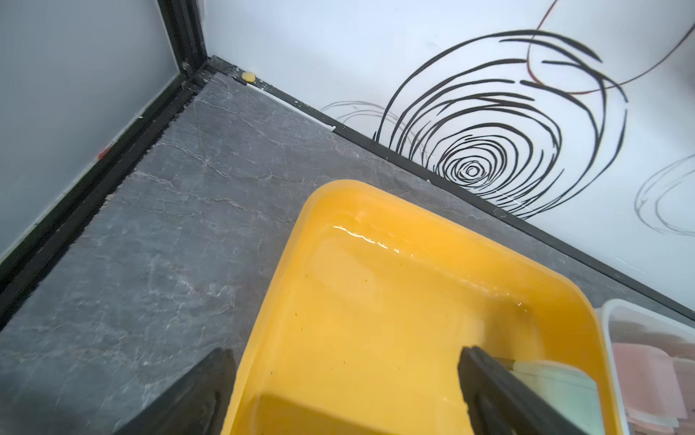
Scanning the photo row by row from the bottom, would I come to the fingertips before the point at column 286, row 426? no
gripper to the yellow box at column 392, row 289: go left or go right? right
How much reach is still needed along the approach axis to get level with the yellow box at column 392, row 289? about 15.5 centimeters
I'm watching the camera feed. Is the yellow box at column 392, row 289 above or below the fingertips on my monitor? above
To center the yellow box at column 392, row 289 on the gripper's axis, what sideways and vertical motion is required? right: 5.4 centimeters, then down: 10.7 centimeters
